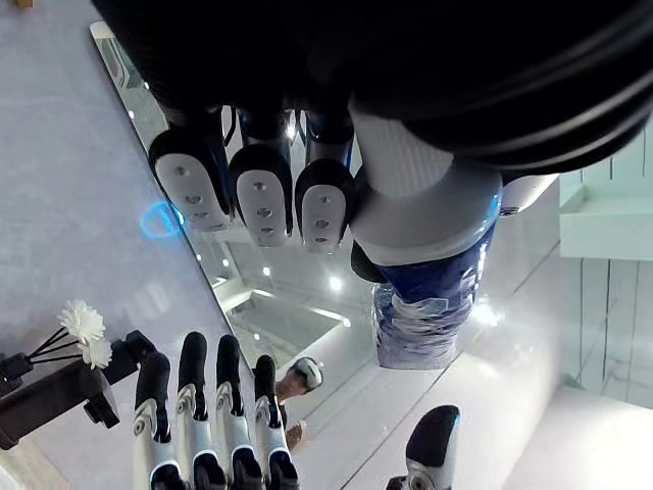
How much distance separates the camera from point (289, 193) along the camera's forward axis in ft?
0.296

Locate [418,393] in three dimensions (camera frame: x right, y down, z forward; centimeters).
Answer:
(24.4, 40.1, 89.3)

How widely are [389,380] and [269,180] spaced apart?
807 millimetres

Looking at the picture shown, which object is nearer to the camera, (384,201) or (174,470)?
(384,201)

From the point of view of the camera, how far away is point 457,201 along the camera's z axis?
0.223 ft

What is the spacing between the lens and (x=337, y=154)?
84mm

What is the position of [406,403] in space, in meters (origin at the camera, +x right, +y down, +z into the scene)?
(0.200, 0.411, 0.853)

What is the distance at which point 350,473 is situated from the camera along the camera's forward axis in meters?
0.717

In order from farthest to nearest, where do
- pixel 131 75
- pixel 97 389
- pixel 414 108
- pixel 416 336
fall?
pixel 131 75
pixel 97 389
pixel 416 336
pixel 414 108

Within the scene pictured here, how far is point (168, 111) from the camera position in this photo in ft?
0.227

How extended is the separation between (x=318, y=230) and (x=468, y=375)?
1.075m

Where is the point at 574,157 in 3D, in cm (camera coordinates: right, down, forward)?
(4.5, -1.8, 5.7)

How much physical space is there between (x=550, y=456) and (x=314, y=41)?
1568mm

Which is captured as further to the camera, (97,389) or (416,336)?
(97,389)

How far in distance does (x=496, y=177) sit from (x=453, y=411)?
0.183 meters

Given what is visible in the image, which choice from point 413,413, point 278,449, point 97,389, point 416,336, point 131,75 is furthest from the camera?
point 413,413

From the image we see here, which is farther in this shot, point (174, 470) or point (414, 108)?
point (174, 470)

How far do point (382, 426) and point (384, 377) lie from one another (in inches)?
4.93

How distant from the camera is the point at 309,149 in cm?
8.6

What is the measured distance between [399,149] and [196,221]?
0.069 metres

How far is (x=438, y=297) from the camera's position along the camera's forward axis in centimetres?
9.2

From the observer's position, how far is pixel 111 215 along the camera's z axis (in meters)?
0.403

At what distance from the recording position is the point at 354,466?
0.724 m
